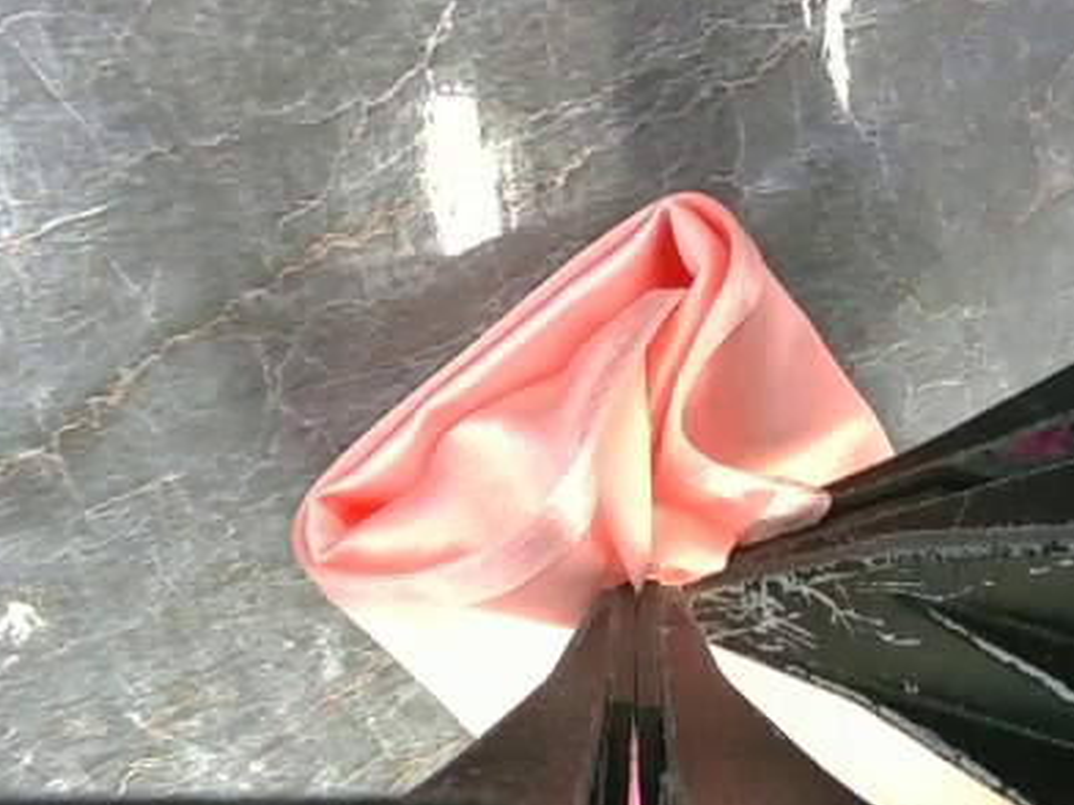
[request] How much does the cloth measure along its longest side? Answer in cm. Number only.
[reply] 8.0
